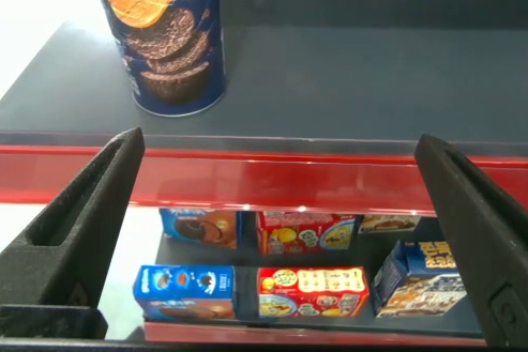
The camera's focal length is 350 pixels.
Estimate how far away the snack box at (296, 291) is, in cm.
46.6
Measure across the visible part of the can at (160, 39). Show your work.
Actual size ~ 6.0 cm
Endpoints: (116, 42), (221, 36)
Apparent size = sqrt((221 - 116)**2 + (42 - 36)**2) = 105 px
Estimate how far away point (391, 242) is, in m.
0.579
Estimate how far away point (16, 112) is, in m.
0.238
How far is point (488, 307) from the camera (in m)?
0.087
